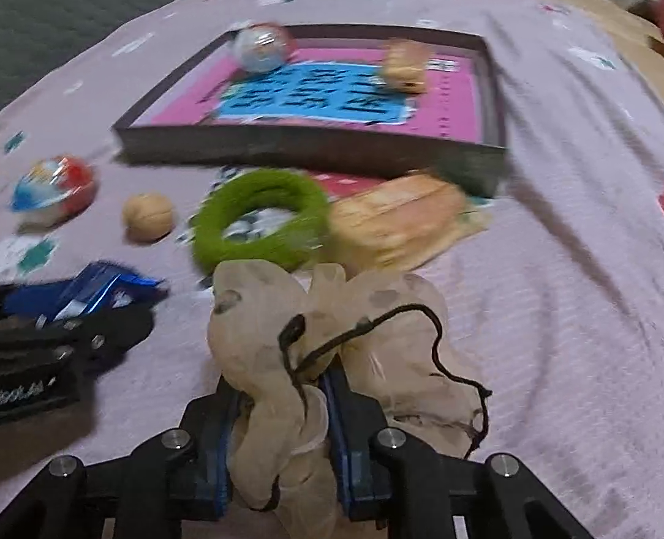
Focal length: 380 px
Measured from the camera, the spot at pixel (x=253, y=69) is 33.1 centimeters away.
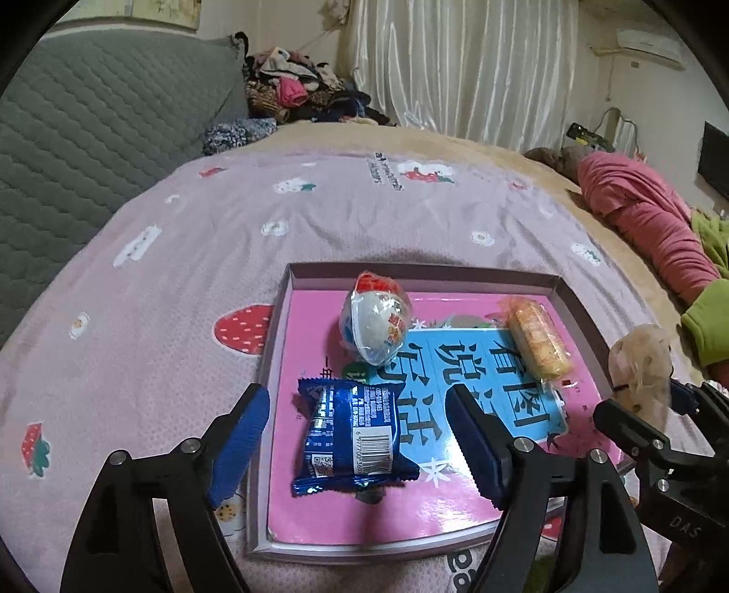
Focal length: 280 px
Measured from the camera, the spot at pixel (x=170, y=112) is 55.8 centimeters away.
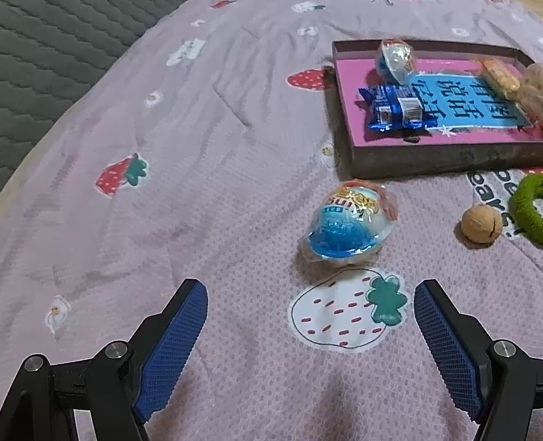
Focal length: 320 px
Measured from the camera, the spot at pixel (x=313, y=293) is 20.8 centimeters away.
